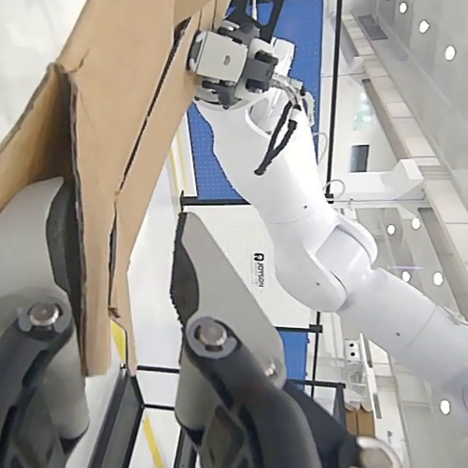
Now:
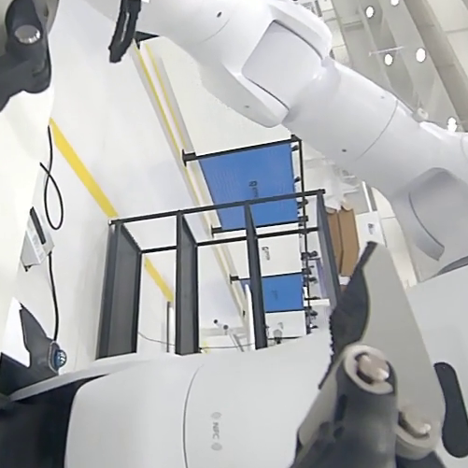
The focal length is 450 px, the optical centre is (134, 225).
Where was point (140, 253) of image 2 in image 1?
[142, 407]
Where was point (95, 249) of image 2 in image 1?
[103, 390]
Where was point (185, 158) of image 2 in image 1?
hidden
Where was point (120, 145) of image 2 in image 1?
[146, 293]
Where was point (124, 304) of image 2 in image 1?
[115, 457]
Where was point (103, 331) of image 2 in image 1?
out of view
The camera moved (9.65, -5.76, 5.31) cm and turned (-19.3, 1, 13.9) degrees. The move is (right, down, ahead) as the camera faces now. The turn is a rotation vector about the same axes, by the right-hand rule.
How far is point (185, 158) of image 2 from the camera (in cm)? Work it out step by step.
Same point in image 1: hidden, so can't triangulate
Estimated depth ≈ 398.5 cm
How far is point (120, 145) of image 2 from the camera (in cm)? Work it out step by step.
Same point in image 1: (146, 293)
Lens distortion: small
Without the rotation = (146, 293) rotated by (19.3, -1, -13.9) degrees = (136, 137)
Shift in x = 136 − 120 = 16 px
Pixels from centre = 136 − 134 = 2 px
Depth = (focal length × move right − pixels from centre × move ahead) / shift = (450 × 9.65 − 2 × 5.31) / 16 = (4342.5 − 10.62) / 16 = 4331.88 / 16 = 270.7 cm
